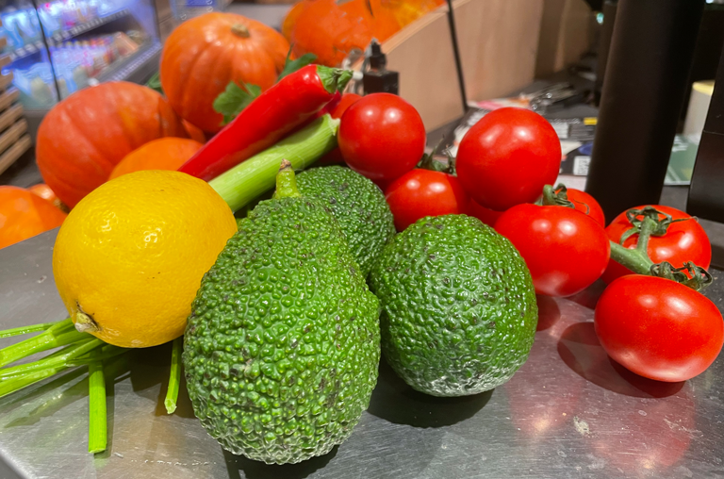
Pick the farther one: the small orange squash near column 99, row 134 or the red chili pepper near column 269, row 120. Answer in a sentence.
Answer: Checking the small orange squash near column 99, row 134 against the red chili pepper near column 269, row 120, the farther from the camera turns out to be the small orange squash.
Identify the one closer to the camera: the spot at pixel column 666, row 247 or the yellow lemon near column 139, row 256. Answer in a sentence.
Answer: Between the spot at pixel column 666, row 247 and the yellow lemon near column 139, row 256, the one that comes first in depth is the yellow lemon near column 139, row 256.
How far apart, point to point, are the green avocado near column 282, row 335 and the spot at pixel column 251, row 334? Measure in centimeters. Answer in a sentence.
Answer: Measured in 3D, the distance from the green avocado near column 282, row 335 to the spot at pixel column 251, row 334 is 1.1 centimeters.
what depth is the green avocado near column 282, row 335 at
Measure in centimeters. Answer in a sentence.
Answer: The z-distance from the camera to the green avocado near column 282, row 335 is 21.3 centimeters.
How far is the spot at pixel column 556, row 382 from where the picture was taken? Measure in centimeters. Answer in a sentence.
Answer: The camera is separated from the spot at pixel column 556, row 382 by 28.3 centimeters.
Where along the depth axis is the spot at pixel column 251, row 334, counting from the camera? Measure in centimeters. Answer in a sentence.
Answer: The spot at pixel column 251, row 334 appears at a camera distance of 21.3 centimeters.
